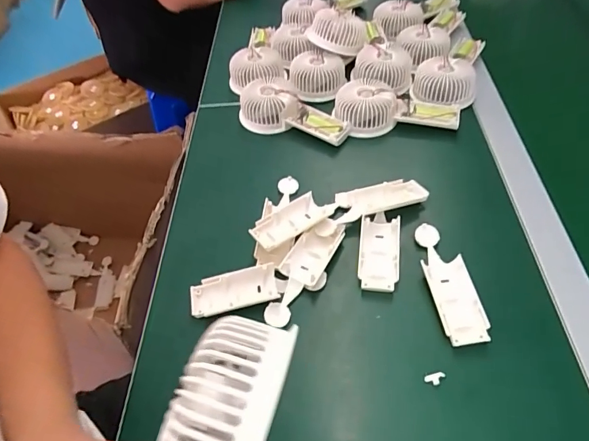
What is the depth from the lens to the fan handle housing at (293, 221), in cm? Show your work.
Edge pixels: (262, 247), (336, 203)
Real span across the view ≈ 9.1 cm
Apparent span = √((336 - 262)² + (247 - 203)²) = 86 px
Focal length ≈ 440 px
Depth = focal length · real span / apparent span = 440 · 9.1 / 86 = 46.6 cm
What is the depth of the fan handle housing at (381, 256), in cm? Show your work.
Edge pixels: (379, 212), (378, 291)
Real span across the view ≈ 8.2 cm
Apparent span = √((379 - 378)² + (291 - 212)²) = 79 px
Depth = focal length · real span / apparent span = 440 · 8.2 / 79 = 45.7 cm
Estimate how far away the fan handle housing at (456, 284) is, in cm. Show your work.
Edge pixels: (429, 224), (472, 344)
Real span across the view ≈ 12.5 cm
Apparent span = √((472 - 429)² + (344 - 224)²) = 127 px
Depth = focal length · real span / apparent span = 440 · 12.5 / 127 = 43.3 cm
